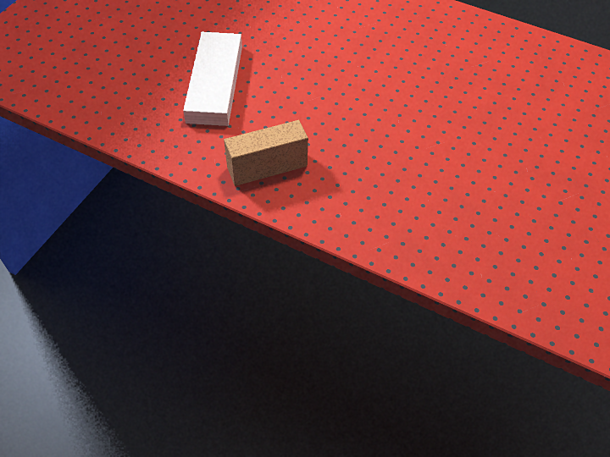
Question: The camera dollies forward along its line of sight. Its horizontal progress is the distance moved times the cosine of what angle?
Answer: ~55°

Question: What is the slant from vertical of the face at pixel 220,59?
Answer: ~90°

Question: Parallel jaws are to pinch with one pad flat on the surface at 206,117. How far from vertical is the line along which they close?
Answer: ~90°

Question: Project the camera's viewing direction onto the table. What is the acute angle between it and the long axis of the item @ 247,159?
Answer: ~68°

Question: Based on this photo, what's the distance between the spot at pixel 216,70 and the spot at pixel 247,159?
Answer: ~19.9 centimetres

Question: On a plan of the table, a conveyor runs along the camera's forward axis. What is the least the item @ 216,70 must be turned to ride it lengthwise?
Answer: ~2°

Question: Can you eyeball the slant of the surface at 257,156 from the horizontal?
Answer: ~90°

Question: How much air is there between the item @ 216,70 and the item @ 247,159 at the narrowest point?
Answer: ~7.4 centimetres

